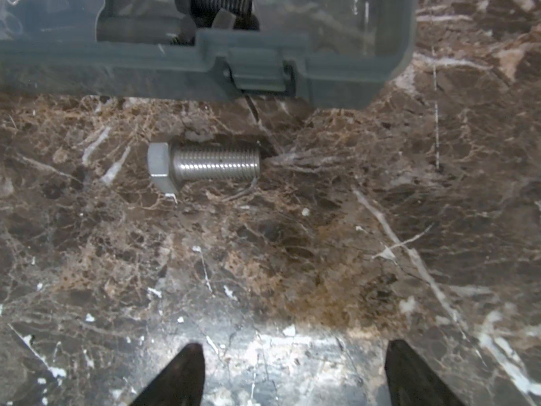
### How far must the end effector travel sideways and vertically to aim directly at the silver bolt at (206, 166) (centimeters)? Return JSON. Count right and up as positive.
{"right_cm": -4.3, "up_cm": 4.8}

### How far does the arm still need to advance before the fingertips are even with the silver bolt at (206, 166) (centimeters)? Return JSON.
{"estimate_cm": 5.7}

